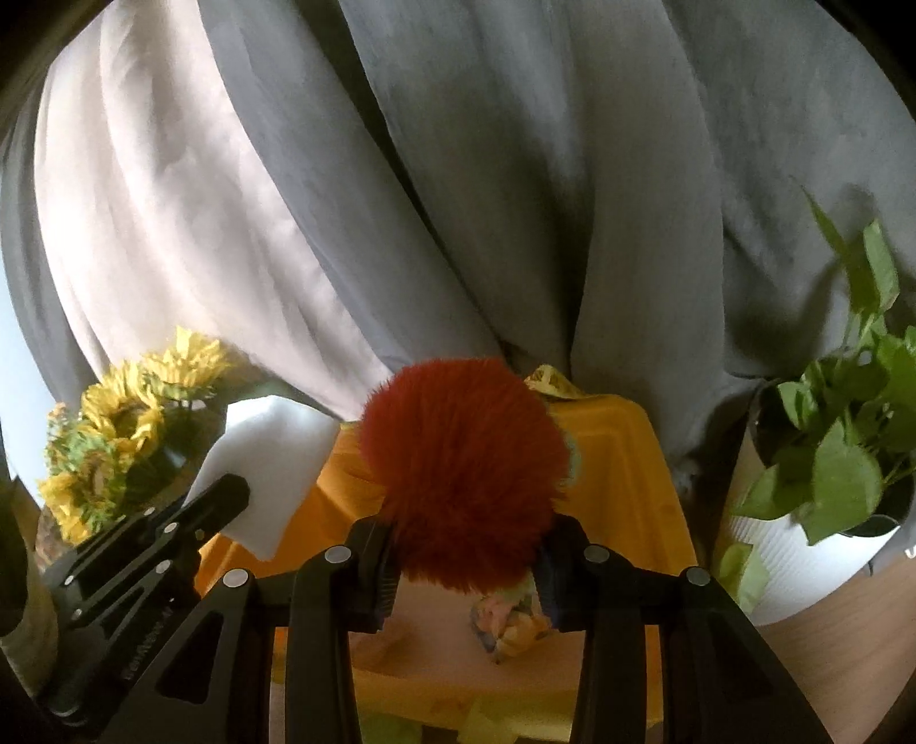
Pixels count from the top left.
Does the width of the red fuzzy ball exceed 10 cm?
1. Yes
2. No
2

